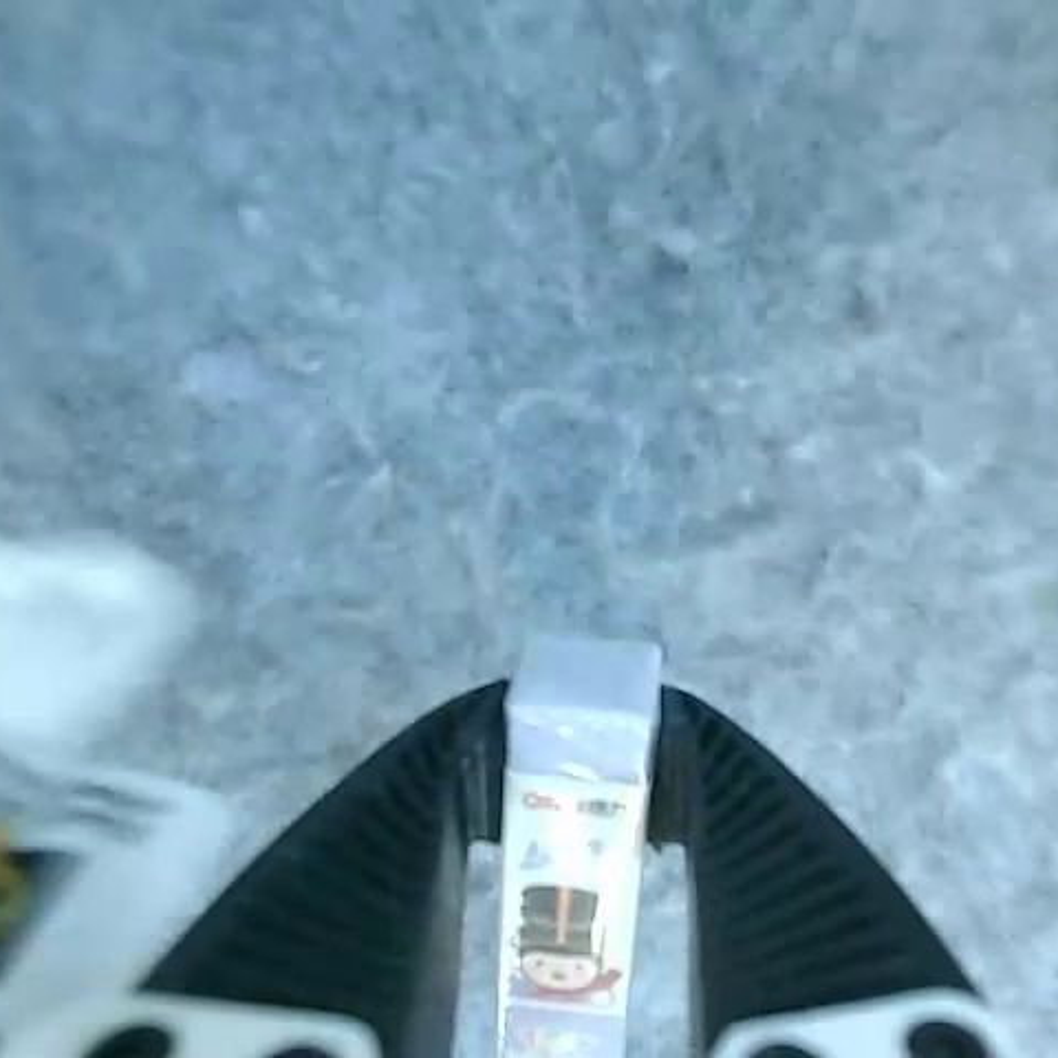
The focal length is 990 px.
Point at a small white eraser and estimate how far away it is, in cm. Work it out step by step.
Location: (569, 796)
Endpoints: (503, 845), (641, 854)
Size in the image = √((641 − 503)² + (854 − 845)²) = 138 px
True size ≈ 1.7 cm
Depth = focal length × true size ÷ size in the image = 990 × 1.7 ÷ 138 = 12.2 cm
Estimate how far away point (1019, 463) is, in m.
0.145
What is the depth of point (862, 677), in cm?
16.3
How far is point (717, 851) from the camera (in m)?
0.100
